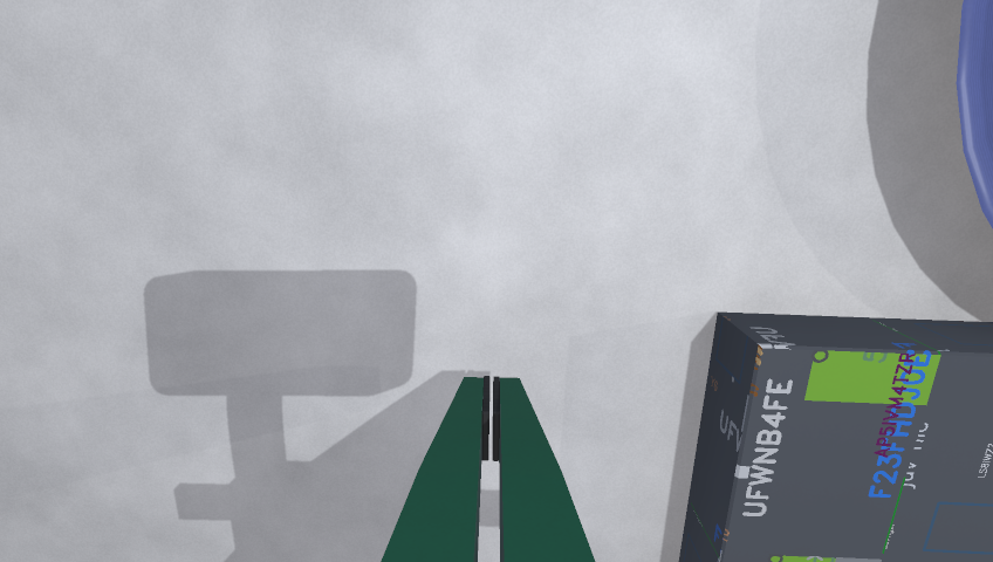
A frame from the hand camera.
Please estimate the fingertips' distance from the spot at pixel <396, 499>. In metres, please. Distance is 0.077 metres.
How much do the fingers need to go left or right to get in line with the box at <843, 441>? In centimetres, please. 10.7 centimetres right or so.
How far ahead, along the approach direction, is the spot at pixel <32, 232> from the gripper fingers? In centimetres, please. The spot at pixel <32, 232>: 3.3 centimetres.
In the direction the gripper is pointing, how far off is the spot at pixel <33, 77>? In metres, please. Roughly 0.033 metres.
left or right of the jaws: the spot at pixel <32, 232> I'd say left.
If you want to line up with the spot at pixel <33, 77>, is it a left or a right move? Left, that's it.
